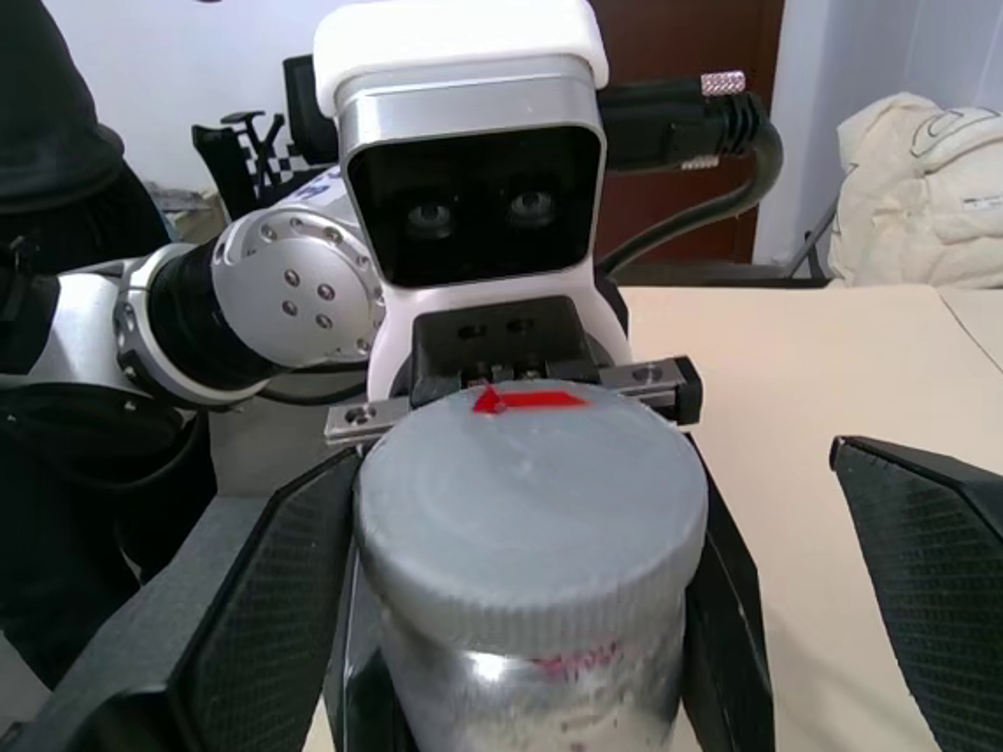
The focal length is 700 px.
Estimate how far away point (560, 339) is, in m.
0.142
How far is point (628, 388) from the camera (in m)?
0.138
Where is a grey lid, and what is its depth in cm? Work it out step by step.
Location: (523, 530)
Edge pixels: (356, 517), (705, 517)
Size in pixels = 705 − 356 = 349 px
Physical size ≈ 4.3 cm
Distance = focal length × physical size / size in pixels = 700 × 4.3 / 349 = 8.6 cm
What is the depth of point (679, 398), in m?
0.138
